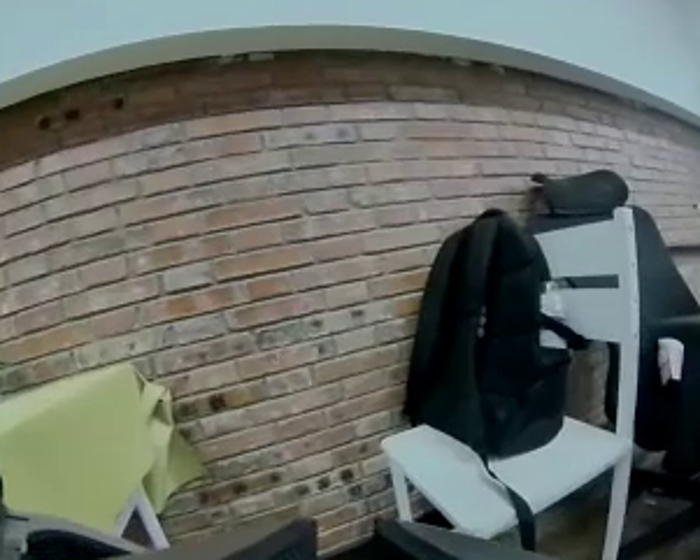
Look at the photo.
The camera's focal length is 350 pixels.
What is the depth value of pixel (510, 54) in mm?
981 mm
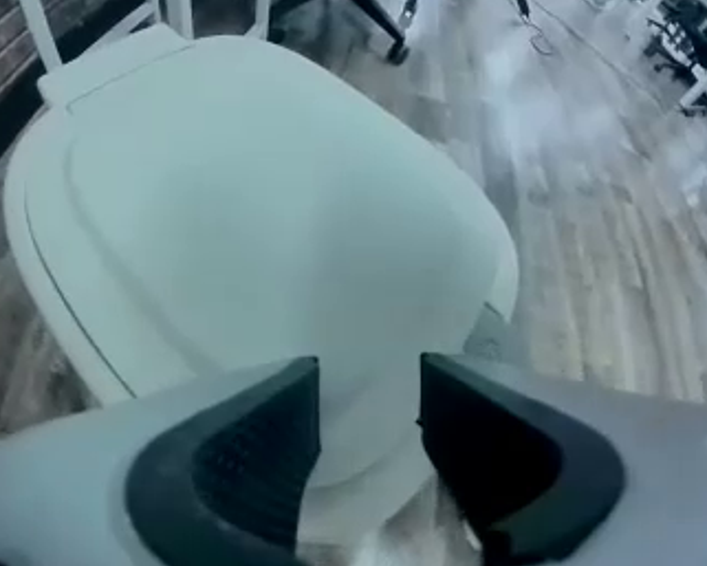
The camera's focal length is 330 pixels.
What is the depth value of the lid at (263, 214) in mm?
145 mm
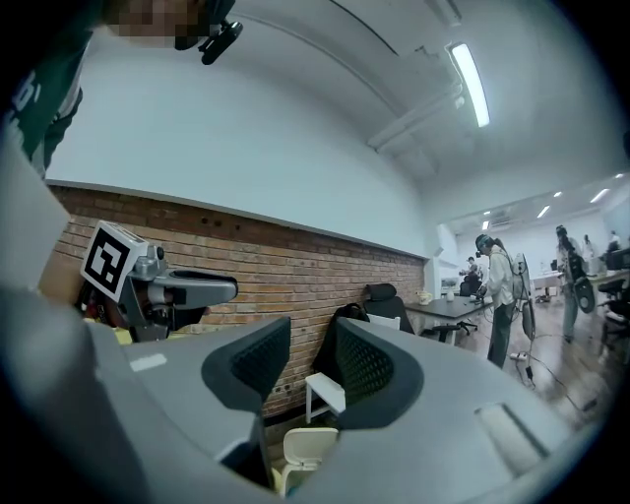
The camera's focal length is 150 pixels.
What is the depth value of pixel (328, 238) in mm?
1184 mm
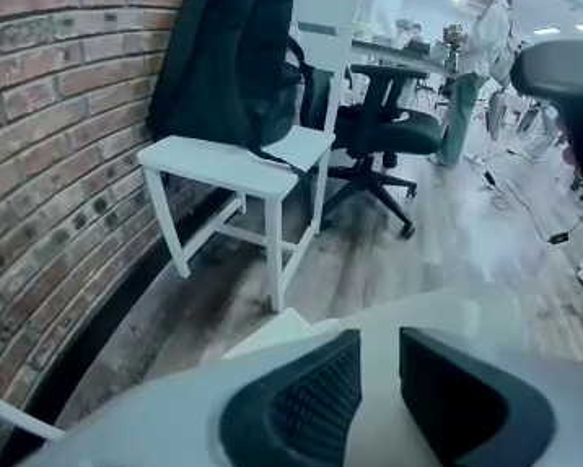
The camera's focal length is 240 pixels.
What is the depth value of the black backpack at (235, 44) in mm?
487 mm
